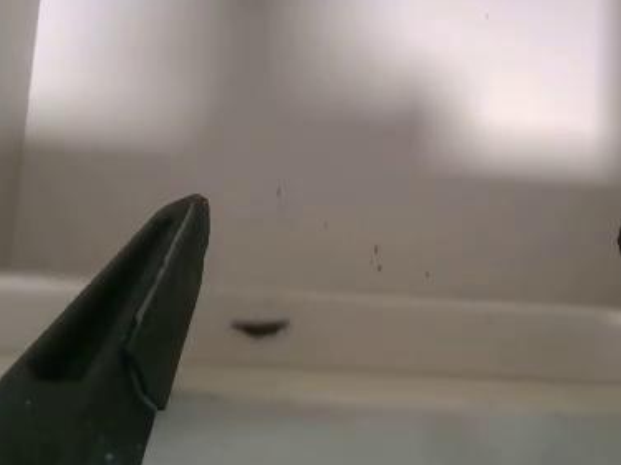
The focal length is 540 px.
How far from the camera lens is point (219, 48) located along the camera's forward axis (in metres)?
0.31

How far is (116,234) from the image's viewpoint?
0.29 metres

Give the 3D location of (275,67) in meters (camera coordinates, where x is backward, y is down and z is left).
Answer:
(-0.306, -0.092, 0.018)

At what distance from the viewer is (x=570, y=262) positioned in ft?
0.95

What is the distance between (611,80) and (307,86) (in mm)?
177

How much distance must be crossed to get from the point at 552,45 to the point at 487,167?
0.08 m

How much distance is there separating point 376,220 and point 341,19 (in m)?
0.12

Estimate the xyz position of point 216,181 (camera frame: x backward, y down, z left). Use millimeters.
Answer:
(-301, -27, 49)

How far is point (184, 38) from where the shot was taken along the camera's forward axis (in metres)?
0.30

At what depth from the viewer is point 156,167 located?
0.969ft

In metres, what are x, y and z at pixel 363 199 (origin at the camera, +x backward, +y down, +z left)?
(-0.298, -0.018, -0.030)

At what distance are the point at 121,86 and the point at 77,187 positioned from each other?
5.7 cm

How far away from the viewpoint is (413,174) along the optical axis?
0.979 feet

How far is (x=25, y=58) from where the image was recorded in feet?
0.95

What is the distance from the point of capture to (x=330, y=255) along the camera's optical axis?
11.65 inches

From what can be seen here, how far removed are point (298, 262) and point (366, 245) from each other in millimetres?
38

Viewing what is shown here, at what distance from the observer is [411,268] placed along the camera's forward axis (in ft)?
0.96
